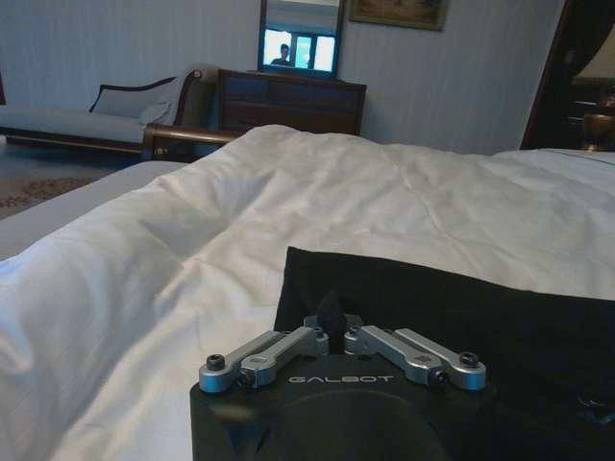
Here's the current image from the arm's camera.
Query: Find the depth of the spot at pixel (82, 389).
a: 12.1 cm
b: 45.5 cm
c: 23.4 cm
Result: c
Query: For this image, determine the depth of the spot at pixel (67, 368).
a: 5.8 cm
b: 46.9 cm
c: 23.4 cm
d: 11.7 cm
Result: c
Query: Farther one, the spot at pixel (191, 366) or the spot at pixel (406, 40)?
a: the spot at pixel (191, 366)
b: the spot at pixel (406, 40)
Result: b
Query: How far is the spot at pixel (66, 214) from where the picture was taken?
a: 138.3 cm
b: 94.0 cm
Result: b
Query: Let me check the distance from the spot at pixel (191, 366) to the spot at pixel (66, 214).
a: 171.6 cm
b: 86.0 cm
c: 342.6 cm
Result: b
Query: Tell me the distance between the camera and the spot at pixel (29, 164).
a: 116.5 cm
b: 296.5 cm
c: 185.9 cm
Result: b
